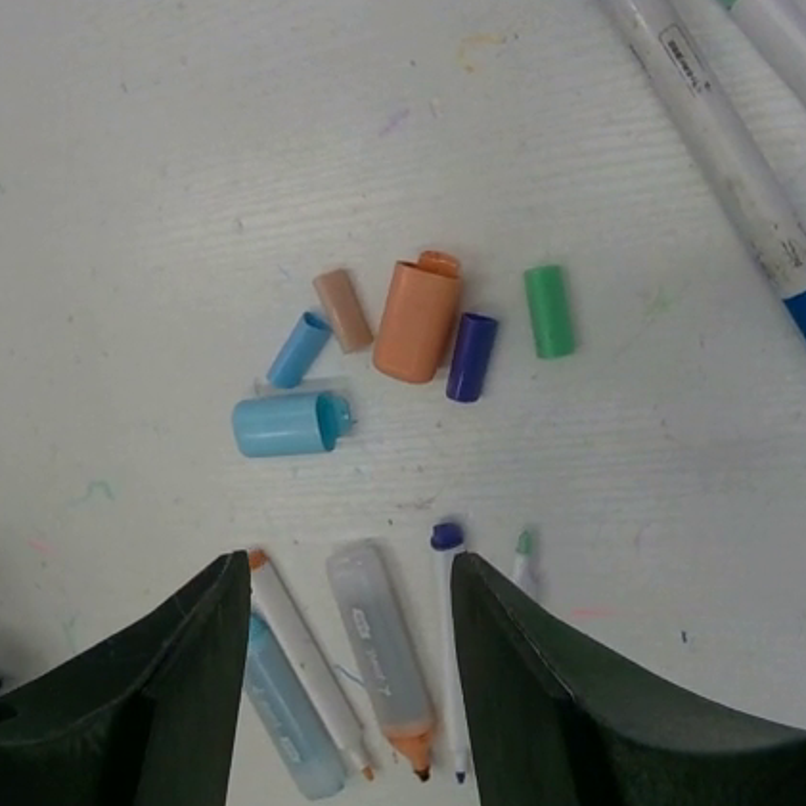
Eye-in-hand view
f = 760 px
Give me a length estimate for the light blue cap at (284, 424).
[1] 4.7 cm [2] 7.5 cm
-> [1]
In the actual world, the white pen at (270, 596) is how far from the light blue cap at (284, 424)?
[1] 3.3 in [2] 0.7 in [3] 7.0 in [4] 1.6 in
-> [1]
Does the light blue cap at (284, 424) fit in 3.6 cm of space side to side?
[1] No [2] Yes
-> [2]
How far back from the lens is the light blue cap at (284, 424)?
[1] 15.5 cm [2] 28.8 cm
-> [2]
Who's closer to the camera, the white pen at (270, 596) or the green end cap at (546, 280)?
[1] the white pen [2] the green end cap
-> [2]
